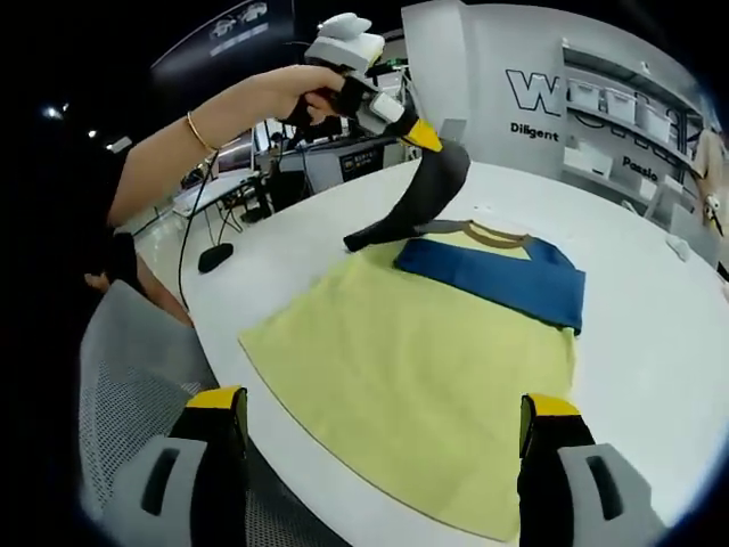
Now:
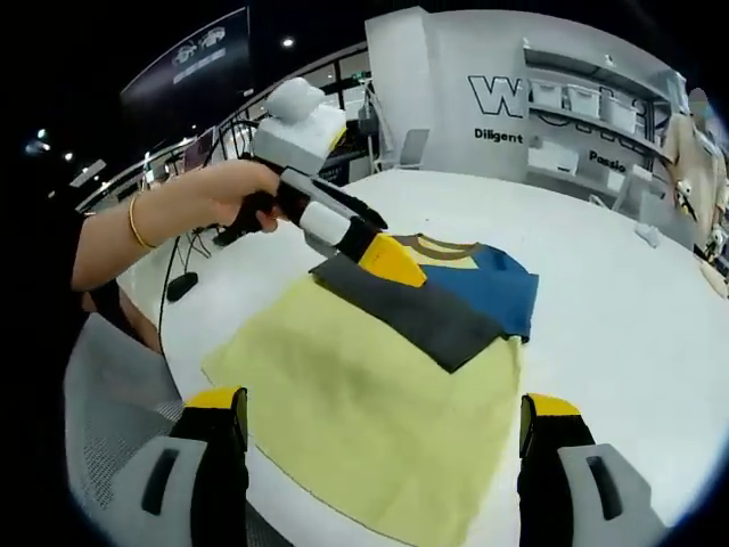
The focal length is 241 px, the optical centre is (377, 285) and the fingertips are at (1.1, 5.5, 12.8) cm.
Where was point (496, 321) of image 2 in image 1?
[549, 312]
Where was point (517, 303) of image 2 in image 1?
[568, 297]
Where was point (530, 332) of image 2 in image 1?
[581, 325]
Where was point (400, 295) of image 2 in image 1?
[454, 277]
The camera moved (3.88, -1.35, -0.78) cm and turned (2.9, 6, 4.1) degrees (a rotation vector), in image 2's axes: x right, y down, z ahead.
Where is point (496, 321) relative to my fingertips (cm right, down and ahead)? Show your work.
Match in image 1: (549, 312)
Lens distortion: too large to triangulate
Estimated depth ≈ 26.9 cm
Right of the camera ≈ 14.7 cm
Down from the camera ≈ 4.5 cm
From the fingertips = (right, down, depth) - fingertips = (14.7, 4.5, 26.9) - (1.1, 5.5, 12.8) = (13.6, -1.0, 14.1) cm
If I closed now, would that point be between the fingertips? no
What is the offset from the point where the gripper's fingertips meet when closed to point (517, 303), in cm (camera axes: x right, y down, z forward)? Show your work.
Match in image 1: (568, 297)
Lens distortion: too large to triangulate
Estimated depth ≈ 28.3 cm
Right of the camera ≈ 18.8 cm
Down from the camera ≈ 2.5 cm
From the fingertips = (right, down, depth) - fingertips = (18.8, 2.5, 28.3) - (1.1, 5.5, 12.8) = (17.7, -3.0, 15.5) cm
If I closed now, would that point be between the fingertips? no
